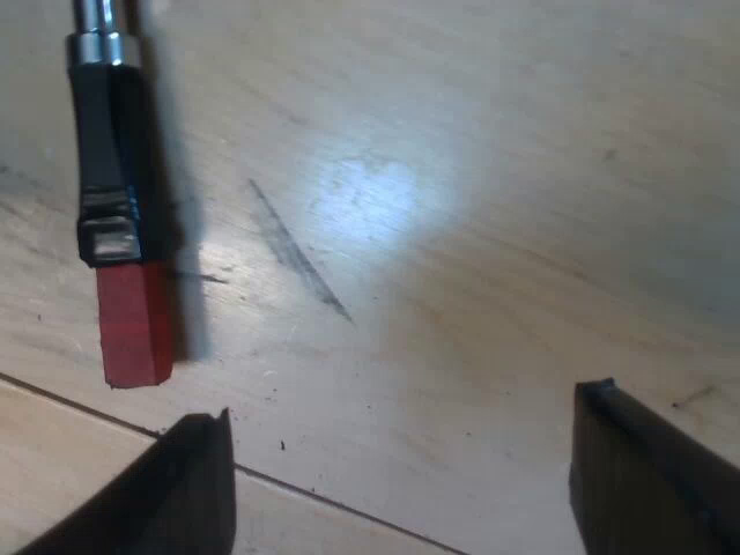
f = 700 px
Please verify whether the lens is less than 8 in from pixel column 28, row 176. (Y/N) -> N
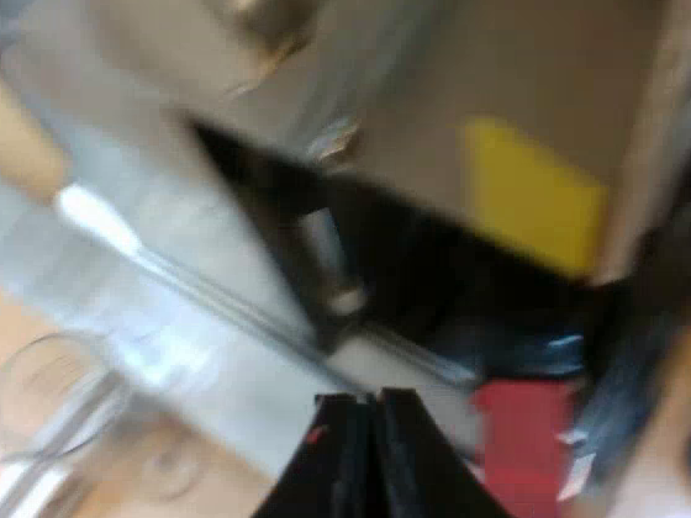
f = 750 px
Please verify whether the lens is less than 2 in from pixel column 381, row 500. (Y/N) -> N
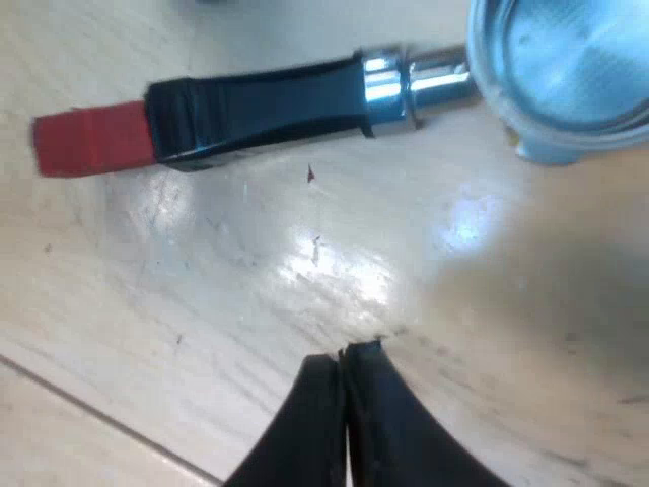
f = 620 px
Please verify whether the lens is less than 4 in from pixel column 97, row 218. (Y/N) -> N
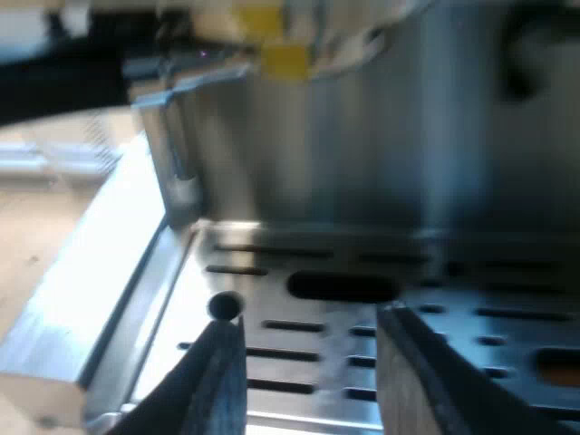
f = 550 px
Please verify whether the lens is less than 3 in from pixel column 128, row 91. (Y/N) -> N
